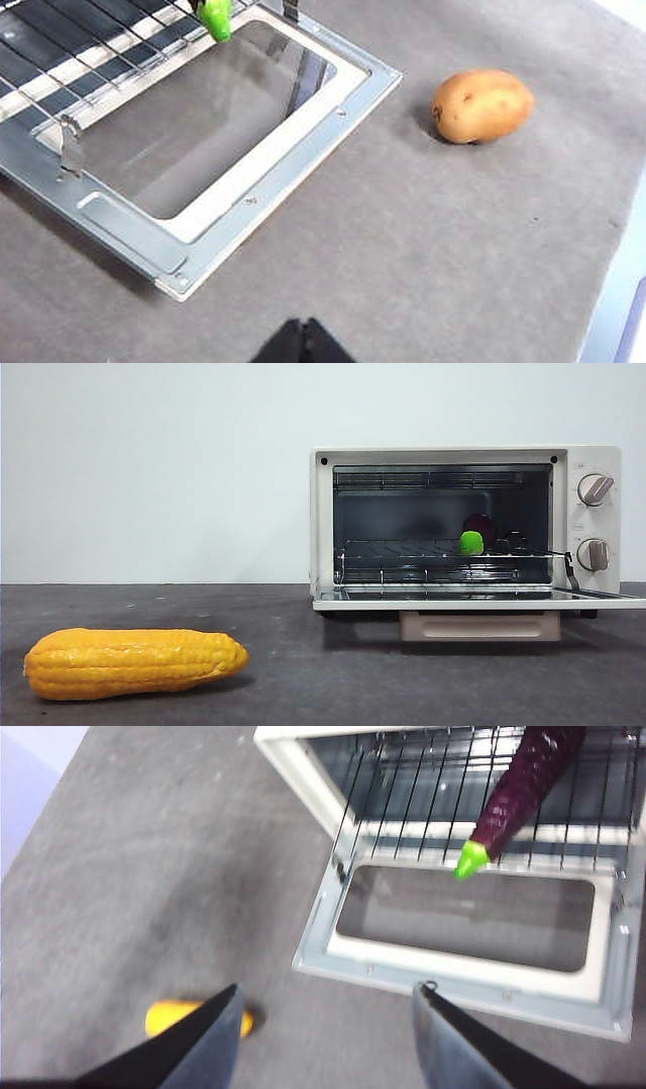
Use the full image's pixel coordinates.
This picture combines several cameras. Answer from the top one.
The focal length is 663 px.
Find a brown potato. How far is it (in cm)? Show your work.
Position in the image: (484, 104)
Opposite edges: (431, 109), (534, 102)
Apparent size = √((534 - 431)² + (109 - 102)²) = 103 px
Real size ≈ 9.1 cm
Depth = focal length · real size / apparent size = 663 · 9.1 / 103 = 58.6 cm
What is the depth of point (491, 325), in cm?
47.7
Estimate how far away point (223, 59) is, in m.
0.57
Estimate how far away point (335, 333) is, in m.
0.44
